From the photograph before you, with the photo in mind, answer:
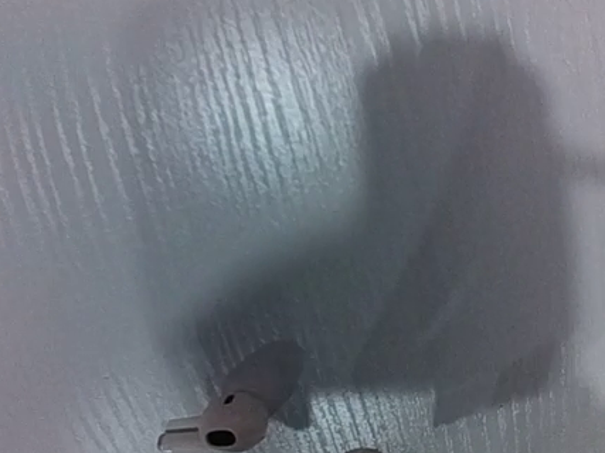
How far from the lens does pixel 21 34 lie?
0.098 meters

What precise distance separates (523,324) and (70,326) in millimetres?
111

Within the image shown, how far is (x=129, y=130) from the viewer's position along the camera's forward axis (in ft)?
0.331

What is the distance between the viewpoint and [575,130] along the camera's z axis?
0.092 meters

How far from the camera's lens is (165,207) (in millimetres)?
104

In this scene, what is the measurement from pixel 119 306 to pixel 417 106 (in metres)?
0.081

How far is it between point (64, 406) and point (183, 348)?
0.148 feet

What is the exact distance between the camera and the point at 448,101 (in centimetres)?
9.4

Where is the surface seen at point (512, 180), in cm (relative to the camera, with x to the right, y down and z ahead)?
(4.4, -1.0, 9.6)

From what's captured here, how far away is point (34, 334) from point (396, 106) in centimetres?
10.7

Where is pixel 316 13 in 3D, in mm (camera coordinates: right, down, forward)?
(2, -44, 93)

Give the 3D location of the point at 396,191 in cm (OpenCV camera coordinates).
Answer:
(1.9, -0.7, 9.8)

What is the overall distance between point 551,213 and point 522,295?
0.020 m

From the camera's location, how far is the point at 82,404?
0.385ft

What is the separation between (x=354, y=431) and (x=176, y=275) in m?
0.057

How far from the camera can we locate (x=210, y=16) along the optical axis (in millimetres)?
94

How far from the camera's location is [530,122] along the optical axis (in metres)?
0.093

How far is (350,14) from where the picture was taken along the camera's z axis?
3.62 inches
